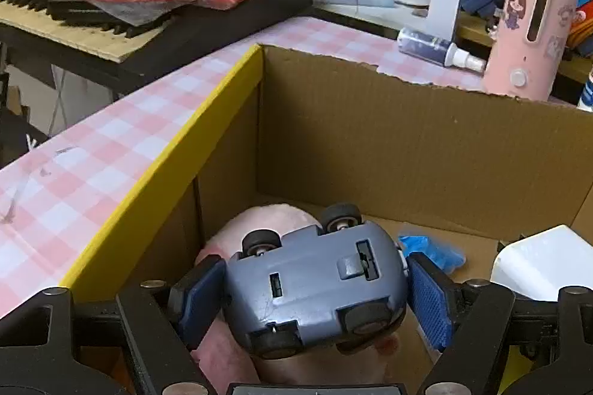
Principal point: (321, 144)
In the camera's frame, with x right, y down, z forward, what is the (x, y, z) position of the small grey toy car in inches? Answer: (0.1, 1.5, 5.1)
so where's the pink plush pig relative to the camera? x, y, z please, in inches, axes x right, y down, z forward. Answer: (-1.4, 3.0, 5.9)
